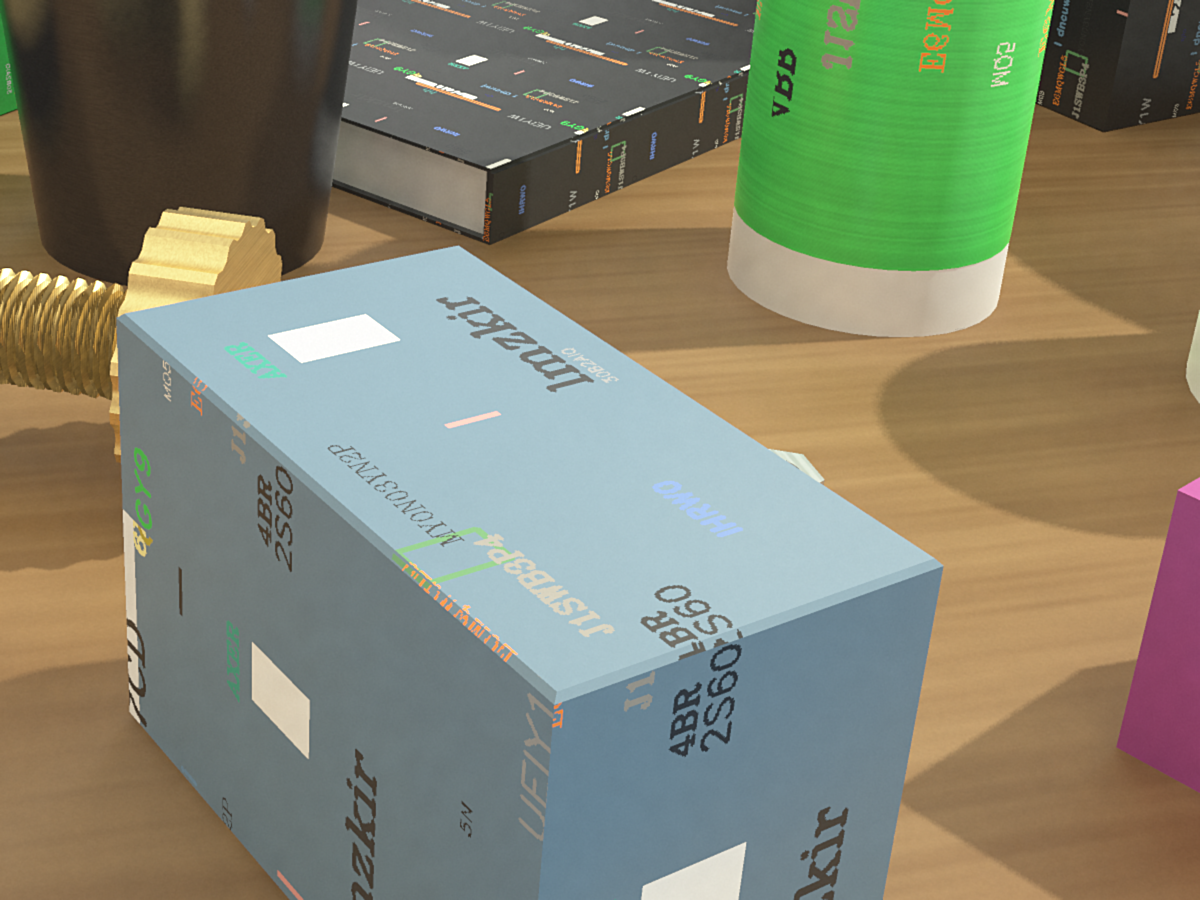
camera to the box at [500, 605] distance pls approximately 216 mm
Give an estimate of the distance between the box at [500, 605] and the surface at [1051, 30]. approximately 399 mm
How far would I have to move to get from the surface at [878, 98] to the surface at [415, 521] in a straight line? approximately 212 mm
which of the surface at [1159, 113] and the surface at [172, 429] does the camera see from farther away the surface at [1159, 113]
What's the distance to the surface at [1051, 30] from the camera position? approximately 569 mm
